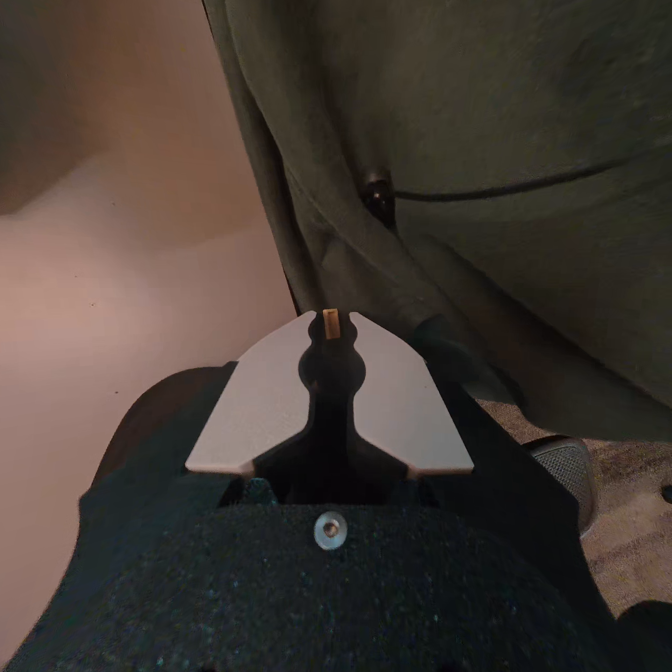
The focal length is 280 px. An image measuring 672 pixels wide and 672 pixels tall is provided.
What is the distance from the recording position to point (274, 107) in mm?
98

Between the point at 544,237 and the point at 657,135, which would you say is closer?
the point at 657,135

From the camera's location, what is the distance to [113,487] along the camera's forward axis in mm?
58

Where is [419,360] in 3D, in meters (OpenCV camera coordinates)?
(0.028, 0.008, 0.096)

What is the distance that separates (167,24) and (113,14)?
2.2 cm

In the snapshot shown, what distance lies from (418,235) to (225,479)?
0.327 ft

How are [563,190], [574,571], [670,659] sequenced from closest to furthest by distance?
[574,571] → [563,190] → [670,659]

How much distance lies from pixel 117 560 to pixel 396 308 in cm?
12.6

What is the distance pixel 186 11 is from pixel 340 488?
0.772 feet

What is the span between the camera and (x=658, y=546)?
117.6 centimetres

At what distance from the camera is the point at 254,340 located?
0.15 meters

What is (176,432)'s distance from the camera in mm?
69

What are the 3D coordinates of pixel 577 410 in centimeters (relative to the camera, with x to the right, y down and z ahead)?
(9.7, 3.0, 11.3)

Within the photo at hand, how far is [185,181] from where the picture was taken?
0.443 ft

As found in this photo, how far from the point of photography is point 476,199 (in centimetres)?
8.4

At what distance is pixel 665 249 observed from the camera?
0.06 m

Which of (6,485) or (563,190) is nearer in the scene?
(563,190)

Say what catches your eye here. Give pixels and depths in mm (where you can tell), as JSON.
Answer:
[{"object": "bench", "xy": [109, 291], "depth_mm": 135}, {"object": "thin black cord", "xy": [509, 187]}, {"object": "olive-green garment", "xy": [472, 145], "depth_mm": 78}]
